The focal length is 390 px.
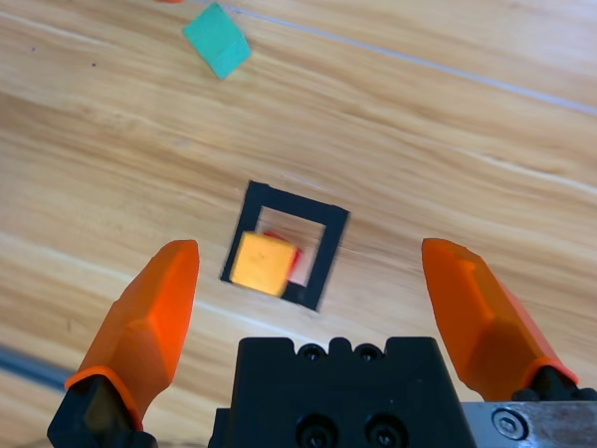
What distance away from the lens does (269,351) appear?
8.1 centimetres

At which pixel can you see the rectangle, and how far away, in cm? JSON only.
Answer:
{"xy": [284, 245], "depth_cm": 30.1}

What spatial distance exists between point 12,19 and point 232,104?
0.248 metres

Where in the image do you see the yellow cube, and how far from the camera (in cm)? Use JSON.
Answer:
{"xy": [264, 264], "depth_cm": 30.2}

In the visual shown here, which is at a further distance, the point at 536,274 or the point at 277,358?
the point at 536,274

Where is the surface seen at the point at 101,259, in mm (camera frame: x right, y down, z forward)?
(-201, 36, 394)

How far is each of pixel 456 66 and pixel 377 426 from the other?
0.377 metres

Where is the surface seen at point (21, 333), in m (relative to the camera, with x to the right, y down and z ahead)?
(-0.291, 0.114, 0.400)

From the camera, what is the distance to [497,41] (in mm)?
365

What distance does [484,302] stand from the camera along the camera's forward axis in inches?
4.15

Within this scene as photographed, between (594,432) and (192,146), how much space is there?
37.1cm

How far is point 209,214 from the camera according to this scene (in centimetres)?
38.6

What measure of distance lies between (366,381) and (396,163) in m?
0.322

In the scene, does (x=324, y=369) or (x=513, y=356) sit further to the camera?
(x=513, y=356)

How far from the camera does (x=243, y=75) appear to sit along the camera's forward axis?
1.255 ft

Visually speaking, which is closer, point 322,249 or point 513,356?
point 513,356

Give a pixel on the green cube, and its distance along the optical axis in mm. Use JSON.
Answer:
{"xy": [217, 40], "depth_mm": 341}

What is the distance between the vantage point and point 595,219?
0.361 metres

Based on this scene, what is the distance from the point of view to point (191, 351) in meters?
0.388

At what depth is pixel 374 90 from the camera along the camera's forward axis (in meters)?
0.373
